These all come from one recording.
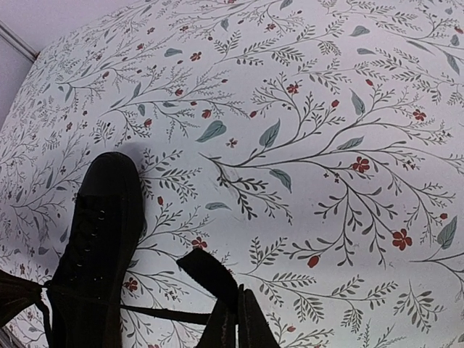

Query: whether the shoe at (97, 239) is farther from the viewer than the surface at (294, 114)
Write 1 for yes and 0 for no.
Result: 0
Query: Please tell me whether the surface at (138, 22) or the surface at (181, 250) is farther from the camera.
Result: the surface at (138, 22)
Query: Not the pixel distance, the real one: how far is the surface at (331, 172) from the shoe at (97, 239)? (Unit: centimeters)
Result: 22.0cm
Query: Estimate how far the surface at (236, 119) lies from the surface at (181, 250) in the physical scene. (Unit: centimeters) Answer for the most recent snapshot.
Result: 14.1cm
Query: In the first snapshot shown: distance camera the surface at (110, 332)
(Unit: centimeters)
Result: 18.9cm
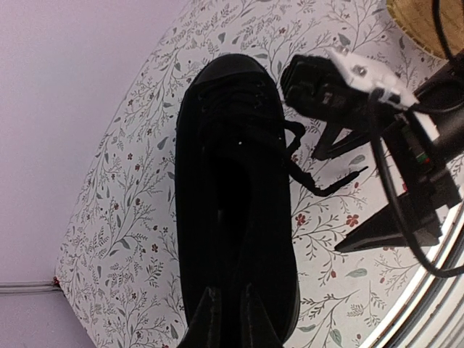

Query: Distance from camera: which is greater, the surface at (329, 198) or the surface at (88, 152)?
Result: the surface at (88, 152)
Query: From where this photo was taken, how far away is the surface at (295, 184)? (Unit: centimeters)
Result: 35.1cm
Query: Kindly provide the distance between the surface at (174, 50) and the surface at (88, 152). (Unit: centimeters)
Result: 34.6cm
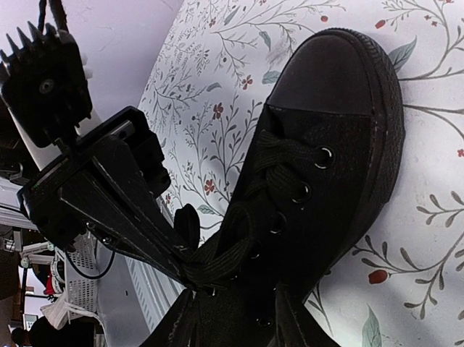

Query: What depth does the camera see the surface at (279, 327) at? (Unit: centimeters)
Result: 8.1cm
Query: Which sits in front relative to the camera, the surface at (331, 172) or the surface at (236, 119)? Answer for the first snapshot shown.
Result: the surface at (331, 172)
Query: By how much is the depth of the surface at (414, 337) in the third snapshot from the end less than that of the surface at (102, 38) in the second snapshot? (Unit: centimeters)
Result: 33.0cm
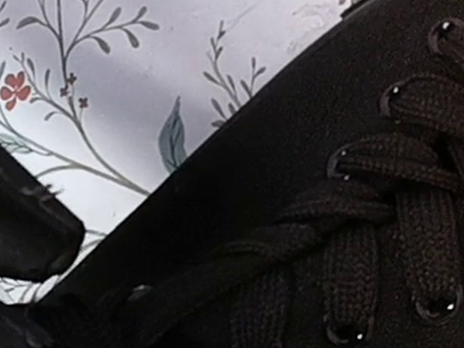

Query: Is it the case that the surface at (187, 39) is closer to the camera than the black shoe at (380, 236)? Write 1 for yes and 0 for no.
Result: 0
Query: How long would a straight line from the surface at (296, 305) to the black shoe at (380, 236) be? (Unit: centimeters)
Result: 1.8cm
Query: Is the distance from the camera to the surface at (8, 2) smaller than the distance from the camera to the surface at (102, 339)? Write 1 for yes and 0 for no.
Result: 0
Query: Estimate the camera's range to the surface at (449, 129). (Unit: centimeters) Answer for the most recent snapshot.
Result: 8.5cm
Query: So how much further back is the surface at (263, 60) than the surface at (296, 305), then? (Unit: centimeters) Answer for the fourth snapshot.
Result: 6.7cm
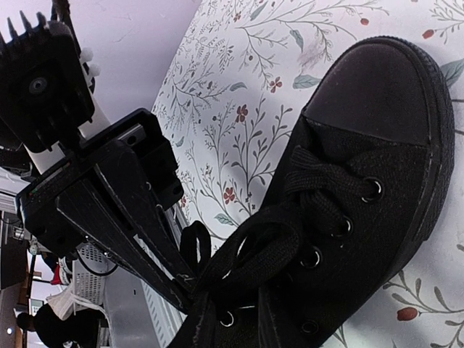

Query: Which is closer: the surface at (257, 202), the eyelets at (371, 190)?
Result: the eyelets at (371, 190)
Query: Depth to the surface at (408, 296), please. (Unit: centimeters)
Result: 8.5cm
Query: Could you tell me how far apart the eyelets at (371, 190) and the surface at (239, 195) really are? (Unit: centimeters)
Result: 13.9cm
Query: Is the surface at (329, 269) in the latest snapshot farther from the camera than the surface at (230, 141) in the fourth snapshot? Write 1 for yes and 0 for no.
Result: 0
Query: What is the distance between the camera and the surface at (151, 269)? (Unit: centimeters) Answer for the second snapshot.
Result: 43.9cm
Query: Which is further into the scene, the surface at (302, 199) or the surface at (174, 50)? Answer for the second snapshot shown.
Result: the surface at (174, 50)
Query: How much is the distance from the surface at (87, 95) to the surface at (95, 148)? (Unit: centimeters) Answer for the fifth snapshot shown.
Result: 5.6cm
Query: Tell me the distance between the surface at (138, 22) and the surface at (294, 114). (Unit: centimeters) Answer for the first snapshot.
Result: 36.9cm
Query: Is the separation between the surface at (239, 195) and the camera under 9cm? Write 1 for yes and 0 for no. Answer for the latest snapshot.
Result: 0
